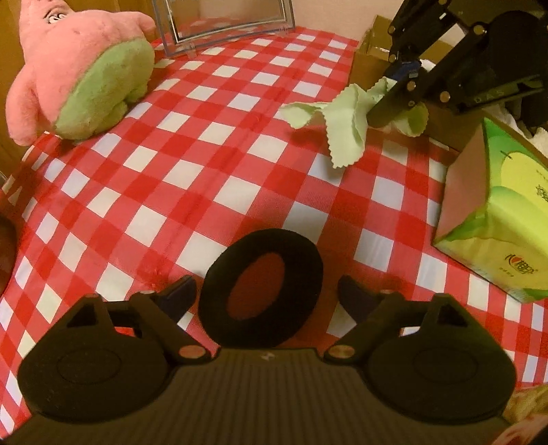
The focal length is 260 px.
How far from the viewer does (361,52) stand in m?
0.193

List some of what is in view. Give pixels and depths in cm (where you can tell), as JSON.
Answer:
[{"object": "red-and-white checked tablecloth", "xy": [205, 144], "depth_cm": 21.9}, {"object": "green tissue box", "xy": [496, 219]}, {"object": "clear acrylic stand", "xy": [223, 20]}, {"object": "pink star plush", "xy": [79, 68], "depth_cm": 15.9}]

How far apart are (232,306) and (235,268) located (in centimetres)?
2.4

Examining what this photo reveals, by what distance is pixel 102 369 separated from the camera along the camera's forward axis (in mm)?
45

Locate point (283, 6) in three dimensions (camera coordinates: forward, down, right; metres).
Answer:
(0.309, -0.340, 0.026)

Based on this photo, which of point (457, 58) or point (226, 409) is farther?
point (457, 58)

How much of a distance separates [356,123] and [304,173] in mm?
66

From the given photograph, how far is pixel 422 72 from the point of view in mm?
115

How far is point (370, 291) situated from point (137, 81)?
299 millimetres

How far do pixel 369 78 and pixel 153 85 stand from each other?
0.255 meters

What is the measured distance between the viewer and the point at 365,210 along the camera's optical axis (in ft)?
0.609

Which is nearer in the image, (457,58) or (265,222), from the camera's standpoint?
(457,58)

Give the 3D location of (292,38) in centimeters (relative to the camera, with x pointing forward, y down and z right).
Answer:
(34.0, -28.9, 4.2)

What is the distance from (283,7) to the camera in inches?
12.22

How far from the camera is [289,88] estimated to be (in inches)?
10.32

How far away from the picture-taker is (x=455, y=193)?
0.527 feet

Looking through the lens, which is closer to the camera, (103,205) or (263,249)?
(263,249)

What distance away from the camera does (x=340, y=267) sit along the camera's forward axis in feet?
0.540
